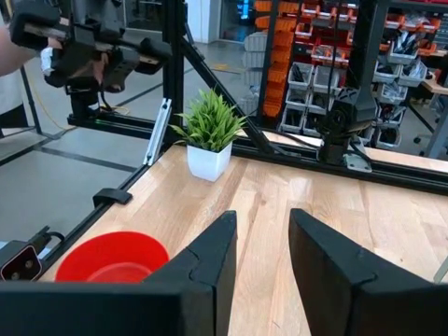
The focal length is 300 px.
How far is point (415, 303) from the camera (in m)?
0.04
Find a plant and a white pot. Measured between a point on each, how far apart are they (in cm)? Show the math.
Plant: pixel (214, 126), depth ≈ 51.7 cm
White pot: pixel (207, 162), depth ≈ 55.7 cm
Difference in the image plane ≈ 6.3 cm
Depth difference = 55.7 - 51.7 = 4.0 cm
Distance = √(difference in the image plane² + depth difference²) = √(6.3² + 4.0²) = 7.5 cm
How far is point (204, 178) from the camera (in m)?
0.58
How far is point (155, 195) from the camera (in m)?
0.53
